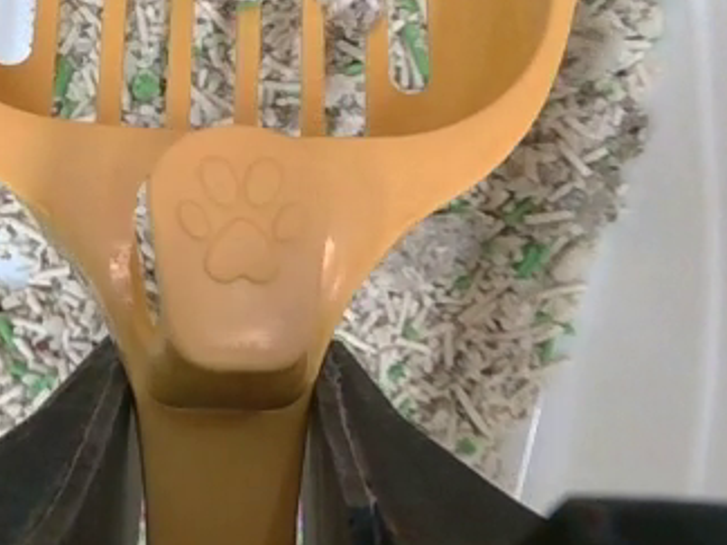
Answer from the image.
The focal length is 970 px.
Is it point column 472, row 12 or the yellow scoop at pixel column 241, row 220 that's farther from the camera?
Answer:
Point column 472, row 12 is farther.
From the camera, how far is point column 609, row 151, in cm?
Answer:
Looks like 22.0 centimeters.
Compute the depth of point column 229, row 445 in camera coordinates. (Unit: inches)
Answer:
I'd say 4.6 inches.
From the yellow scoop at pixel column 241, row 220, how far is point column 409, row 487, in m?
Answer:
Straight line: 0.038 meters.
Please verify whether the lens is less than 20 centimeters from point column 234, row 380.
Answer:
Yes.
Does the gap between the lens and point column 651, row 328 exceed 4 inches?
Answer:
Yes.
